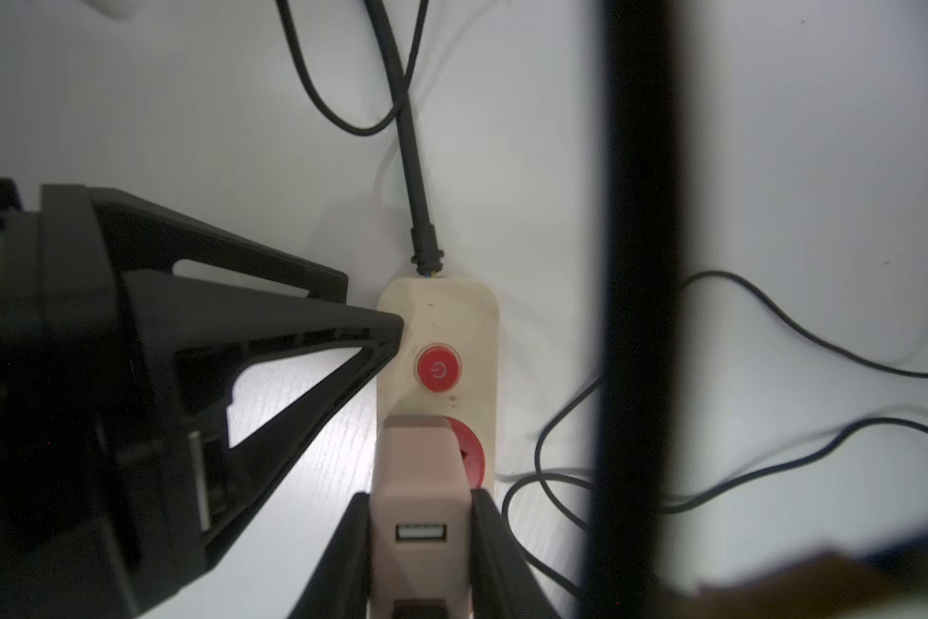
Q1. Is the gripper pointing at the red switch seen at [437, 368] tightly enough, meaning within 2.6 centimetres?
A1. Yes

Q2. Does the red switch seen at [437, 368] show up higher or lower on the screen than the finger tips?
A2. Higher

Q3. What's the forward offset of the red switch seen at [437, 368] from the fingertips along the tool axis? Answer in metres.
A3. About 0.050 metres

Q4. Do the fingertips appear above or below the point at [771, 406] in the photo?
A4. Below

